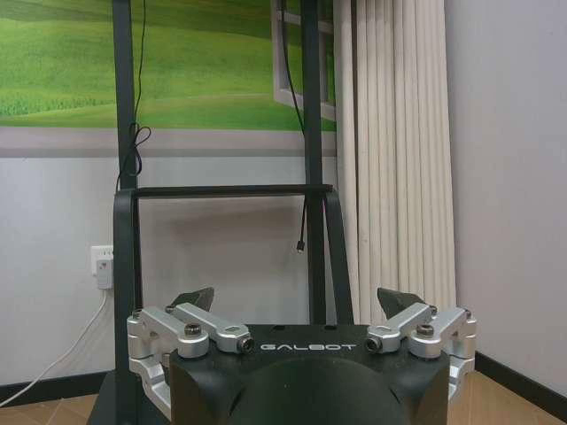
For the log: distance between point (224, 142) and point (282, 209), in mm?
about 278 mm
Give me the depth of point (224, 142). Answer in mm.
about 1081 mm
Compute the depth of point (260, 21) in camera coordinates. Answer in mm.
about 1092 mm
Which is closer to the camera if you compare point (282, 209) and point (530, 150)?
point (530, 150)
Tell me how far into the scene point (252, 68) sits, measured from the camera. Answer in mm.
about 1092 mm
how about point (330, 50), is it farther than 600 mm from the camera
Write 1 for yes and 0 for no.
1
